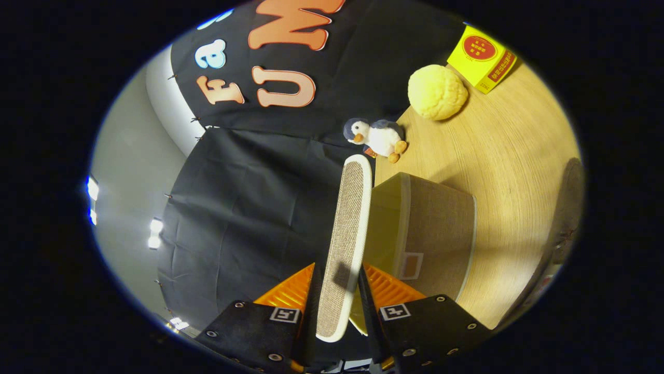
(1) checking depth order, the toy penguin at (377,137) or the storage box at (436,239) nearer the camera?
Solution: the storage box
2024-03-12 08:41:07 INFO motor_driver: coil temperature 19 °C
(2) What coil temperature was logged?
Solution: The logged coil temperature was 19 °C.
(3) Which is nearer to us in this shot, the spot at (452,224) or the spot at (424,283)?
Solution: the spot at (424,283)
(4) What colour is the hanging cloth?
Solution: Black
(5) Looking at this photo, would you say the round yellow sponge-like ball at (437,92) is nearer to the camera than the spot at (232,99)? True or false?
Solution: true
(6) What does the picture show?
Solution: A gripper with orange and black fingers holds a flat, white-edged woven piece over a fabric box, near a wooden table with a few objects on it.
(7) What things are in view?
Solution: There is a plush penguin, a yellow ball, a yellow box, a fabric storage box, a woven panel, a wooden table, large letters on a dark cloth and a gripper.
(8) Between the spot at (462,158) and the spot at (241,157), which is at greater depth?
Solution: the spot at (241,157)
